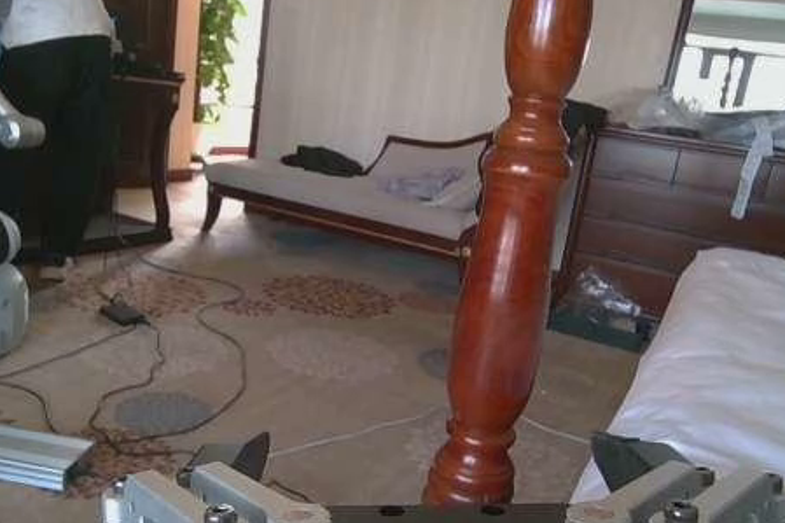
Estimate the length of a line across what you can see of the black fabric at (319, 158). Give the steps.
Physical size ≈ 39.8 cm
Opposite edges: (295, 153), (362, 169)
Size in the image = √((362 - 295)² + (169 - 153)²) = 69 px
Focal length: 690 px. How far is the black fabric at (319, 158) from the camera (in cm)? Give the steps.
Distance from the camera = focal length · physical size / size in the image = 690 · 39.8 / 69 = 398.0 cm
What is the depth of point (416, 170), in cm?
374.8
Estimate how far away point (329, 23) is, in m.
4.047
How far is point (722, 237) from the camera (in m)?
2.917
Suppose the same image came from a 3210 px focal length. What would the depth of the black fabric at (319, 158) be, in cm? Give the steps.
Distance from the camera = focal length · physical size / size in the image = 3210 · 39.8 / 69 = 1851.6 cm
